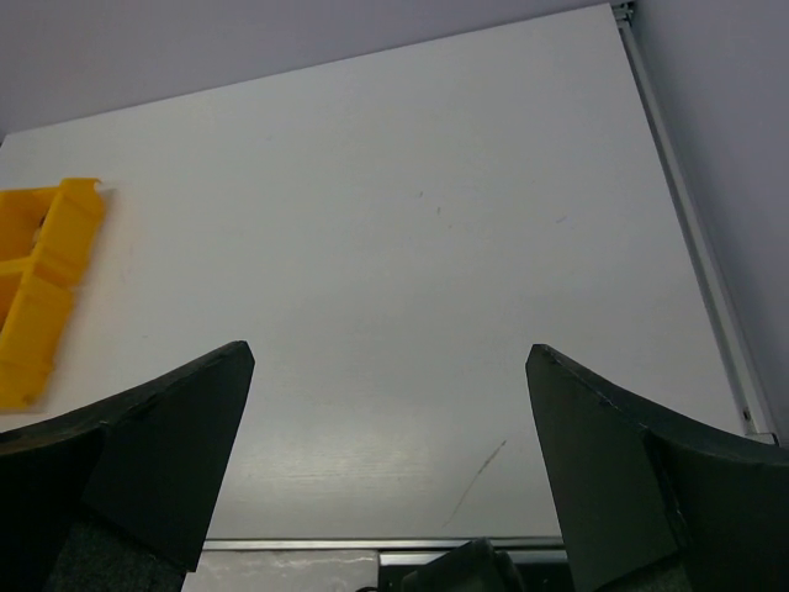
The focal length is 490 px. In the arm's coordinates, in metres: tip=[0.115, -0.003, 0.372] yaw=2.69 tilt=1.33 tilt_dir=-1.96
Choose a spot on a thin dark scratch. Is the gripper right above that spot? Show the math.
Thin dark scratch: at (488, 460)
Spot straight below the gripper: (493, 473)
Gap right in the picture ≈ -0.003 m
Gap up in the picture ≈ 0.012 m
Picture right, in the arm's axes = (cos(yaw), sin(yaw)) = (cos(2.69), sin(2.69)) = (-0.900, 0.436)
Picture up, in the arm's axes = (-sin(yaw), cos(yaw)) = (-0.436, -0.900)
Move = gap right × picture right + gap up × picture up = -0.003 × (-0.900, 0.436) + 0.012 × (-0.436, -0.900) = (-0.003, -0.012) m
Target = tip + move = (0.115, -0.003) + (-0.003, -0.012) = (0.112, -0.015) m
Length of the move = √((-0.003)² + (-0.012)²) = 0.012 m
Lined up (within 0.02 m)? 0.012 < 0.02, so yes
